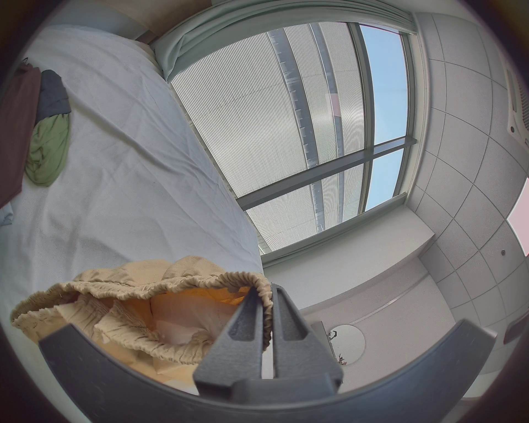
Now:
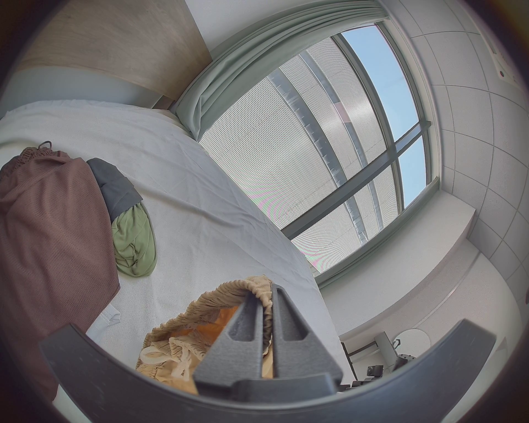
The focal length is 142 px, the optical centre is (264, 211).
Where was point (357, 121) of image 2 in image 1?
[346, 111]
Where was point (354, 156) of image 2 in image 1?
[330, 144]
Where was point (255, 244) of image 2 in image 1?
[193, 197]
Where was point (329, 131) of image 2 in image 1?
[311, 109]
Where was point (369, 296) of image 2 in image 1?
[313, 283]
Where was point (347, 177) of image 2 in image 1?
[317, 162]
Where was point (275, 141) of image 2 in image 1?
[251, 101]
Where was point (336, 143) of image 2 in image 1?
[316, 123]
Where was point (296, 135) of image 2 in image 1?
[275, 102]
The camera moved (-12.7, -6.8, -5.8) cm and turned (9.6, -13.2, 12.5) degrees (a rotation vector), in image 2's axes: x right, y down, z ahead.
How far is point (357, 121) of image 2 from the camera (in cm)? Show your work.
Same point in image 1: (346, 111)
Lens distortion: too large to triangulate
Depth by eye ≈ 109.5 cm
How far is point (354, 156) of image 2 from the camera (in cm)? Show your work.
Same point in image 1: (330, 144)
Lens distortion: too large to triangulate
Depth by eye ≈ 129.5 cm
